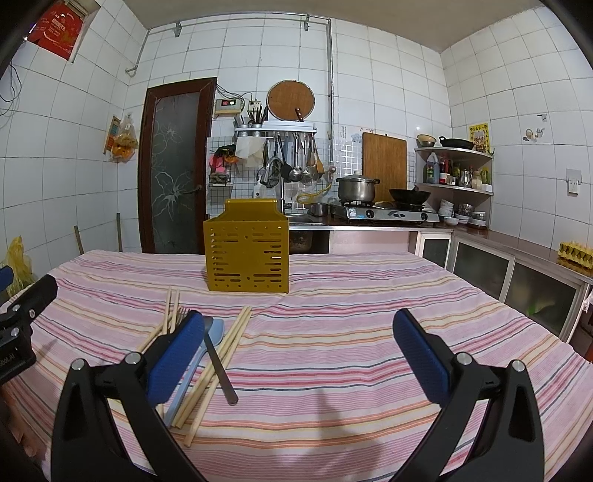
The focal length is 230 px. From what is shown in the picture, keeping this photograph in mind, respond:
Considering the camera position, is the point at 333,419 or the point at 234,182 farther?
the point at 234,182

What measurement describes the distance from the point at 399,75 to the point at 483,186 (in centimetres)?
127.3

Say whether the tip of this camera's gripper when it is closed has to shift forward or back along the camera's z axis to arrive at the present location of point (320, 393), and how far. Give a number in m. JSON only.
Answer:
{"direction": "forward", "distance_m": 0.049}

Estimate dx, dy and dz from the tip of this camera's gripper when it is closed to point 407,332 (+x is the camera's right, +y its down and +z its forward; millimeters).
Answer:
(48, 4, -40)

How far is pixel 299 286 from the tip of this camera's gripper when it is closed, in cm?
29.2

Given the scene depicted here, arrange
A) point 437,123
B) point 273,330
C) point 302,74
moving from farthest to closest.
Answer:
1. point 437,123
2. point 302,74
3. point 273,330

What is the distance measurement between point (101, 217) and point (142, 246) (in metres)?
0.47

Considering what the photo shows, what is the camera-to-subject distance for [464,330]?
0.24 meters

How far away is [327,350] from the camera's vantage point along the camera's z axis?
0.24 meters

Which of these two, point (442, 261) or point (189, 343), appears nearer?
point (189, 343)

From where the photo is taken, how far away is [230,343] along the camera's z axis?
248 millimetres

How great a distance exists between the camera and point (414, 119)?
167.8 centimetres

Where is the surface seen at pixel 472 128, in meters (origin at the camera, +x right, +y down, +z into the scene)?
(1.634, -1.076, 1.449)

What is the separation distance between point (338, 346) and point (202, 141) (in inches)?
69.50

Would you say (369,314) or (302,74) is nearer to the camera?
(369,314)

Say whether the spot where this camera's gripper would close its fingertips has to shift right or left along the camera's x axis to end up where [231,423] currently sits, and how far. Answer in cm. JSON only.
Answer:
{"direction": "left", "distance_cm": 5.5}

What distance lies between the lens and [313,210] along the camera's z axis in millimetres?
1658

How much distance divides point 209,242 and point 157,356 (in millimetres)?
335

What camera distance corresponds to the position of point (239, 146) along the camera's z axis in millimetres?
1427

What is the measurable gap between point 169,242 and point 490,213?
2676 millimetres

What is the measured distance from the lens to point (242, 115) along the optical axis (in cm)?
150.3

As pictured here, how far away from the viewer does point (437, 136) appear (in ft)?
5.69

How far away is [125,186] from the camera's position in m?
1.51

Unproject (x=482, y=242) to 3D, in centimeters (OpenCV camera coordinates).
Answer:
(111.8, -0.7, 104.7)

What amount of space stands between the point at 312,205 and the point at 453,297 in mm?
1391

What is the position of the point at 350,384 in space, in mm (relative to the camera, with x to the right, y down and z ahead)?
(52, 138, 189)

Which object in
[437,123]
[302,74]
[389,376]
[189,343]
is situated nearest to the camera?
[189,343]
